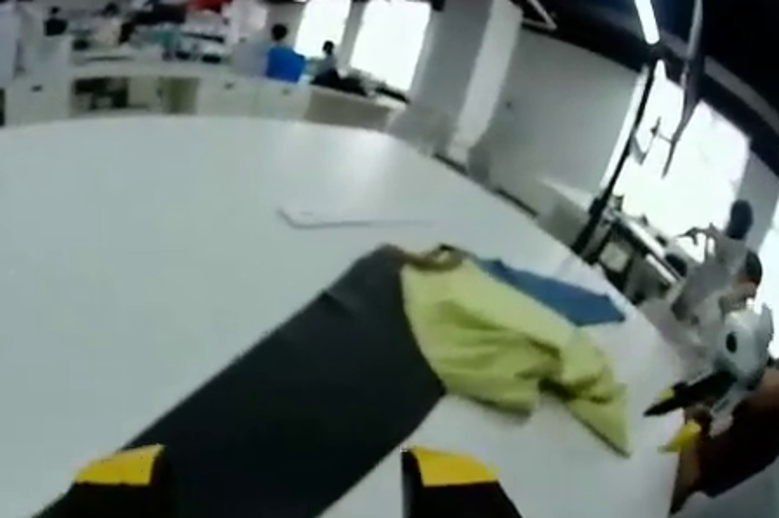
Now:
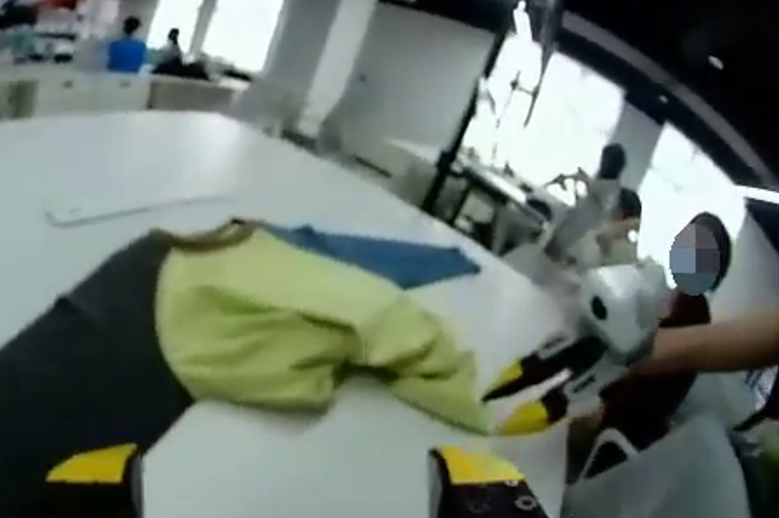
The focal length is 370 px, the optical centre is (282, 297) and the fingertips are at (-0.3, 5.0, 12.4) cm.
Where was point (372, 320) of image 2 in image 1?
[566, 347]
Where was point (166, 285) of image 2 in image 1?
[409, 295]
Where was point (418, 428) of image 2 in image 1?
[587, 441]
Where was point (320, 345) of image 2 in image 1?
[534, 361]
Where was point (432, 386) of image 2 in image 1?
[596, 408]
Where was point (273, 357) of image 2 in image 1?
[503, 366]
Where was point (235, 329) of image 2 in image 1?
[470, 340]
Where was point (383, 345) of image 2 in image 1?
[570, 368]
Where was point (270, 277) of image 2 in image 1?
[485, 301]
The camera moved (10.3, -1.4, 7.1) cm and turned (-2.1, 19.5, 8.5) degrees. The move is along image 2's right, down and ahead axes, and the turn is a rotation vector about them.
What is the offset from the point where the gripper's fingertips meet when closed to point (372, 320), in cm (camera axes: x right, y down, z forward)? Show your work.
Same point in image 1: (566, 347)
Lens distortion: too large to triangulate
Depth ≈ 28.9 cm
Right of the camera ≈ 7.2 cm
Down from the camera ≈ 1.8 cm
Offset = (right, down, depth) - fingertips = (7.2, 1.8, 28.9) - (-0.3, 5.0, 12.4) = (7.5, -3.2, 16.5) cm
Between the fingers? no
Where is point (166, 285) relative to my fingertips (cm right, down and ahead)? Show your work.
Same point in image 1: (409, 295)
Lens distortion: too large to triangulate
Depth ≈ 31.5 cm
Right of the camera ≈ -10.3 cm
Down from the camera ≈ -1.0 cm
Offset = (right, down, depth) - fingertips = (-10.3, -1.0, 31.5) - (-0.3, 5.0, 12.4) = (-10.0, -6.0, 19.1) cm
Between the fingers? no
